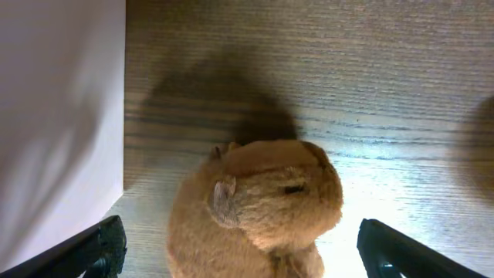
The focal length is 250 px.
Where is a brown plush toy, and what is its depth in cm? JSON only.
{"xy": [258, 204], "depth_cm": 10.5}
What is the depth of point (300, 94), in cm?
14.7
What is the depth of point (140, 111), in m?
0.155
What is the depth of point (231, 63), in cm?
14.3
